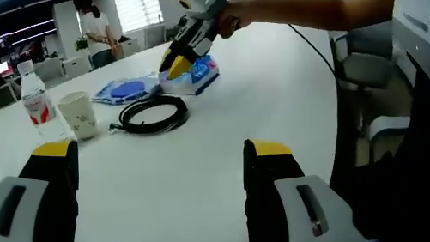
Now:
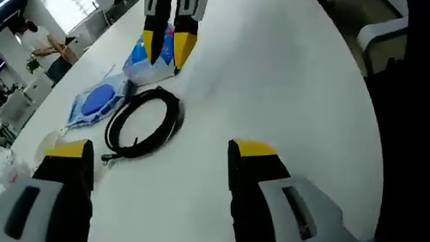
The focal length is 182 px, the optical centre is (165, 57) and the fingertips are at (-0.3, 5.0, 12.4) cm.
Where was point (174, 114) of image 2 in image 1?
[178, 116]
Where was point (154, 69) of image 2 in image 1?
[177, 84]
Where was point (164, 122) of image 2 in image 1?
[168, 118]
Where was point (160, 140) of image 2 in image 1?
[160, 128]
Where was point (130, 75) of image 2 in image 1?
[161, 82]
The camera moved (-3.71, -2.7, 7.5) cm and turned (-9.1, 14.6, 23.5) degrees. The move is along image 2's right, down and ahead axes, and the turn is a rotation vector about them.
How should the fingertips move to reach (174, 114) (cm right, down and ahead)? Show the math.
Same point in image 1: (178, 116)
Lens distortion: small
With the camera's turn undone = (178, 116) rotated by (9.1, -14.6, -23.5) degrees = (149, 86)
Parallax in y = 86 − 114 = -28 px
Pixels from centre = 86 − 57 = 29 px
Depth = (focal length × move down − pixels from centre × move ahead) ÷ parallax = (182 × (-2.7) − 29 × 7.5) ÷ (-28) = (-491.4 − 217.5) ÷ (-28) = -708.9 ÷ (-28) = 25.3 cm
Right of the camera ≈ 1.2 cm
Down from the camera ≈ 8.2 cm
From the fingertips = (right, down, depth) − fingertips = (1.2, 8.2, 25.3) − (-0.3, 5.0, 12.4) = (1.5, 3.2, 12.9) cm
Between the fingers? no
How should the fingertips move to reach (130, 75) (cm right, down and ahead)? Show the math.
Same point in image 1: (161, 82)
Lens distortion: too large to triangulate
Depth by eye ≈ 37.4 cm
Right of the camera ≈ -7.4 cm
Down from the camera ≈ 3.9 cm
From the fingertips = (right, down, depth) − fingertips = (-7.4, 3.9, 37.4) − (-0.3, 5.0, 12.4) = (-7.1, -1.1, 25.0) cm
Between the fingers? no
